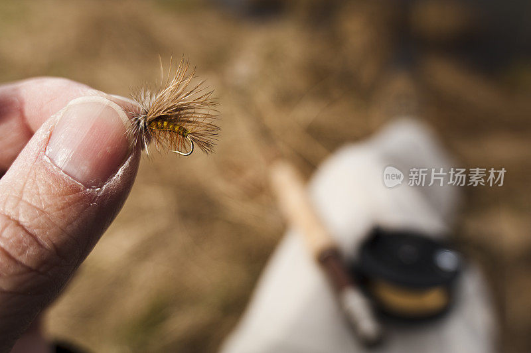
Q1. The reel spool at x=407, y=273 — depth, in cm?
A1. 41.6

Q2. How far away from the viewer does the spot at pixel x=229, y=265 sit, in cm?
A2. 58.8

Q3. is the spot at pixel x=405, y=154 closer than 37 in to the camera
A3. yes

